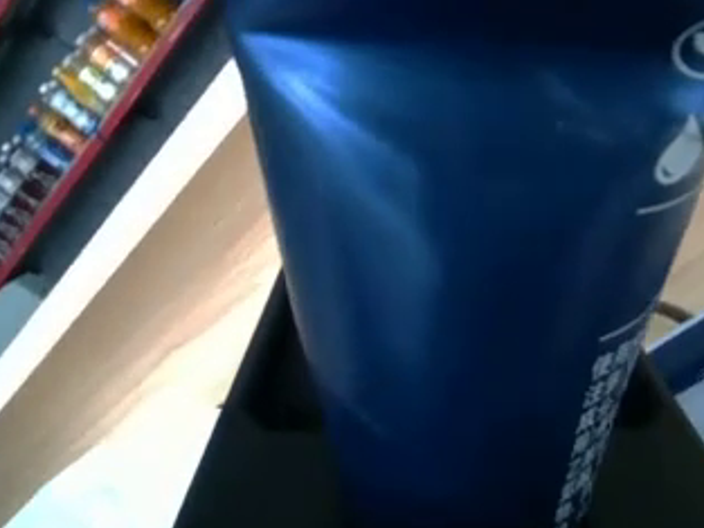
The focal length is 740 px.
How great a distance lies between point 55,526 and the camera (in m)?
0.346

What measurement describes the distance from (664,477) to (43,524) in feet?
1.106

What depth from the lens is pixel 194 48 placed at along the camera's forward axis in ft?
5.883

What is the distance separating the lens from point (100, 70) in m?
1.827

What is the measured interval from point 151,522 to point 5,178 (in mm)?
1874

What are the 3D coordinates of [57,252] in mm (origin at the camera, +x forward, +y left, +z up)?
(2143, 846, 35)

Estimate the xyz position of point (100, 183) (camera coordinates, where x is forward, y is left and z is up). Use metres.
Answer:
(2.012, 0.682, 0.222)

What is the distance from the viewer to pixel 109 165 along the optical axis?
1.983 metres

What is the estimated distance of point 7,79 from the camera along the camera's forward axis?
1.960m

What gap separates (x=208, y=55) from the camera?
5.901 feet

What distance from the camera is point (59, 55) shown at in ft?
6.227

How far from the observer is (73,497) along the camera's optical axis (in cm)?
34.7

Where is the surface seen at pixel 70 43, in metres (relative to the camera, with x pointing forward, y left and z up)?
(1.882, 0.719, 0.567)

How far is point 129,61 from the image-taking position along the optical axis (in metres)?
1.805
